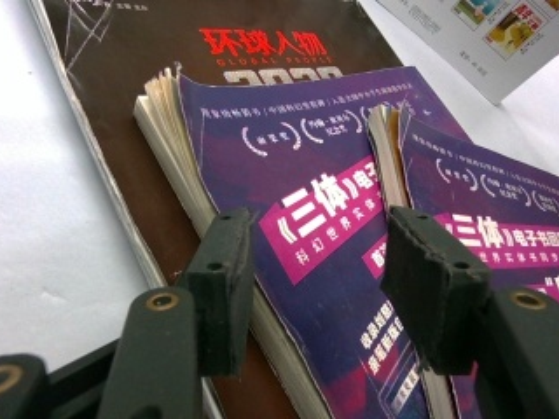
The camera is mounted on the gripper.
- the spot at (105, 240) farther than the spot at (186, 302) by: 5.5 centimeters
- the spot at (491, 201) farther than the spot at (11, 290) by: 8.9 centimeters
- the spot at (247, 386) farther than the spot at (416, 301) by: 2.9 centimeters
